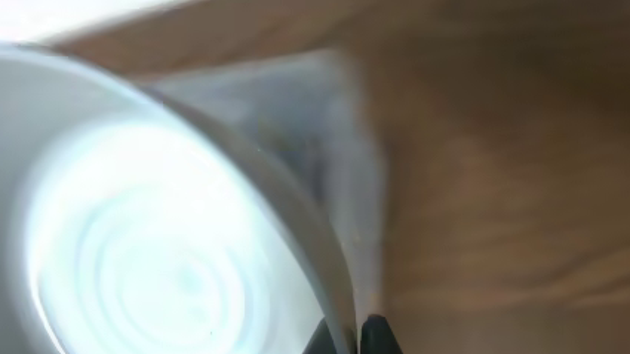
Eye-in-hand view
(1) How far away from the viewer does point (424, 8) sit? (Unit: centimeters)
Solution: About 42.9 cm
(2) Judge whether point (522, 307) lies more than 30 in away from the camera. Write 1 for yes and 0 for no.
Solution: 0
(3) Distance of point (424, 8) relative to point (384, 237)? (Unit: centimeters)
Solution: About 21.0 cm
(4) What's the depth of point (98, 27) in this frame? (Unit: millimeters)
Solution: About 596 mm
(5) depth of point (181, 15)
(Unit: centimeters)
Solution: About 54.8 cm
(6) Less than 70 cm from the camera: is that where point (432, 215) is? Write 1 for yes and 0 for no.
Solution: 1
